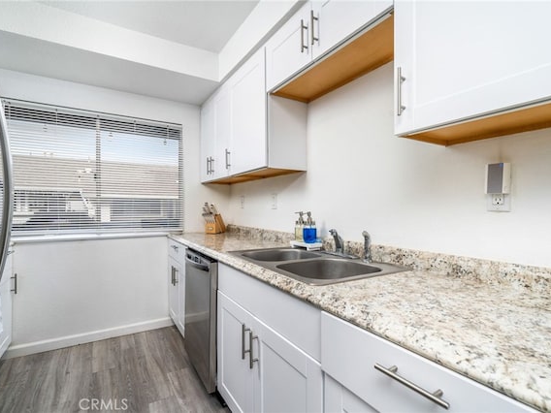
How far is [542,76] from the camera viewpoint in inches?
26.6

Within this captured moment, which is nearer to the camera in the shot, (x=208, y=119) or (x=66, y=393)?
(x=66, y=393)

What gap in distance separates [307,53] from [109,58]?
1.55m

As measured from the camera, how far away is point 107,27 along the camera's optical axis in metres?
2.06

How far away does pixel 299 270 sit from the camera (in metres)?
1.48

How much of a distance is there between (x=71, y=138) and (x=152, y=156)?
0.68 meters

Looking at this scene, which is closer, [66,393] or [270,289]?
[270,289]

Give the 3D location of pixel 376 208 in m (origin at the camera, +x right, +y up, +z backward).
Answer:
(0.53, -0.01, -1.49)

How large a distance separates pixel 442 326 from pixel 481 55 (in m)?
0.73

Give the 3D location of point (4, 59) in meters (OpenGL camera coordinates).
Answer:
(-1.99, 1.08, -2.08)

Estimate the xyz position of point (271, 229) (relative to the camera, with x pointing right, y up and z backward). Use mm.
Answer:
(-37, -187, -2342)

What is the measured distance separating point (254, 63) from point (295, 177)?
832mm

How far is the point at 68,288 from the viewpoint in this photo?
245 cm

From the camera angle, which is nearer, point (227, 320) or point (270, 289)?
point (270, 289)

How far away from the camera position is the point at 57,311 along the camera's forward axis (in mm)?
2398

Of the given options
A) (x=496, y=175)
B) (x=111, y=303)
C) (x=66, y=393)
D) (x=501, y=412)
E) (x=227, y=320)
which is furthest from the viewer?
(x=111, y=303)

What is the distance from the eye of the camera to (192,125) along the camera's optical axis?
3.04 metres

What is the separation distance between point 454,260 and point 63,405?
225 cm

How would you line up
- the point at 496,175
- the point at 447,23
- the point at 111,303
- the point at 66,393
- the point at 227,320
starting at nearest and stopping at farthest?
the point at 447,23 → the point at 496,175 → the point at 227,320 → the point at 66,393 → the point at 111,303

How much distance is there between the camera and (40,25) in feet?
6.08

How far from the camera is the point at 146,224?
2833 mm

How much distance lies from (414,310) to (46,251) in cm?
280

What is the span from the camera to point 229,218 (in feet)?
10.2
